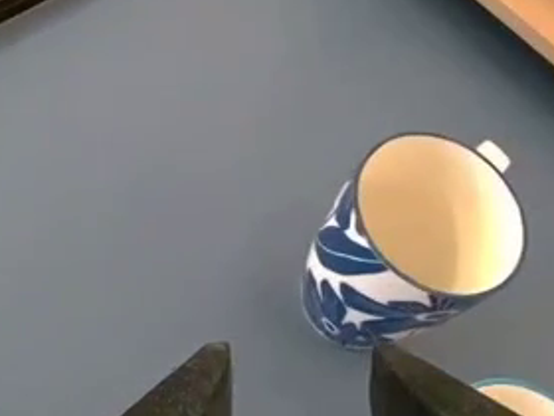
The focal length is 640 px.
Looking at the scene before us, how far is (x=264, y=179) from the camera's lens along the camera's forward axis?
0.397 m

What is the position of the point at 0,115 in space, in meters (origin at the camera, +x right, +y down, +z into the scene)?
(-0.160, -0.053, 0.367)

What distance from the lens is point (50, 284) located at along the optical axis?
329 mm

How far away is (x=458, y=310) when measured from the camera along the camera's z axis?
0.278 metres

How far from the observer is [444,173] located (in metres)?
0.315

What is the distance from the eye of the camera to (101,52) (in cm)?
40.9

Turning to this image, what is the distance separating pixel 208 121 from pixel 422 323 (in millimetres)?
189

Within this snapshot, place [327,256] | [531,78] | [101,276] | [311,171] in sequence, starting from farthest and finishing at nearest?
[531,78], [311,171], [101,276], [327,256]

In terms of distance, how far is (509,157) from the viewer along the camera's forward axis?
462 mm

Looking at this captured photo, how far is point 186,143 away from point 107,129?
4.8 cm

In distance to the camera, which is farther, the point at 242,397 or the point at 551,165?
the point at 551,165

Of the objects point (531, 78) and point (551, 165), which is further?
point (531, 78)

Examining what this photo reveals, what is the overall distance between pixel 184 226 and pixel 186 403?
0.956 ft

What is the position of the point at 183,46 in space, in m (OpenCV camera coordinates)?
(-0.063, -0.106, 0.429)

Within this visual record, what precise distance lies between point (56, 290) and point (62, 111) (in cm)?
11.3

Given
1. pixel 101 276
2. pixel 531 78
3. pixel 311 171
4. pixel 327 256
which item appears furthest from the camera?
pixel 531 78

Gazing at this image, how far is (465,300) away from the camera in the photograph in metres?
0.270

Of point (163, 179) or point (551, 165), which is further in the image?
point (551, 165)

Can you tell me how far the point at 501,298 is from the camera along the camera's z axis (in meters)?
0.404

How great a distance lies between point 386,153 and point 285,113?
0.461 ft

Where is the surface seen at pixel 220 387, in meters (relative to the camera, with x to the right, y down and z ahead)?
(-0.008, 0.025, 0.087)

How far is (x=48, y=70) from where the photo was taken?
391mm

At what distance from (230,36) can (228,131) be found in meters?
0.078
